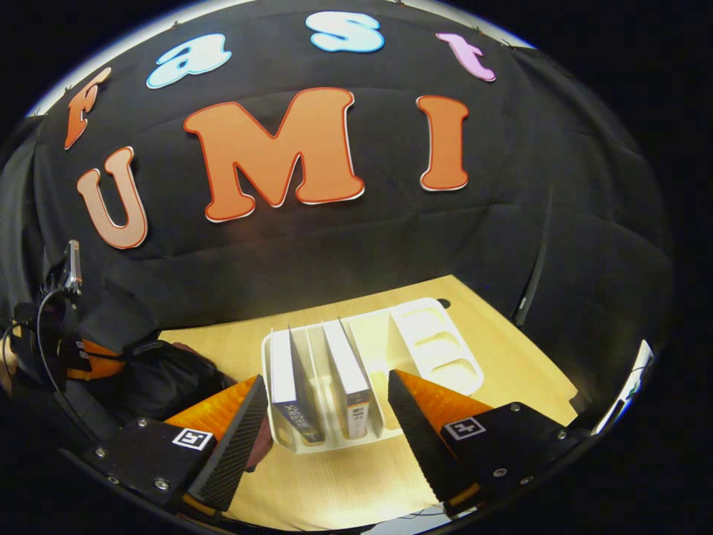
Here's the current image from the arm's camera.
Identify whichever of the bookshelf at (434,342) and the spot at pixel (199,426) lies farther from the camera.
bookshelf at (434,342)
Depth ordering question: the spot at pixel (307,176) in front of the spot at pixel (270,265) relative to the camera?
yes
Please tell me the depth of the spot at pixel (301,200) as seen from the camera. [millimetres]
482
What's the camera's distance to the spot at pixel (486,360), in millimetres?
490
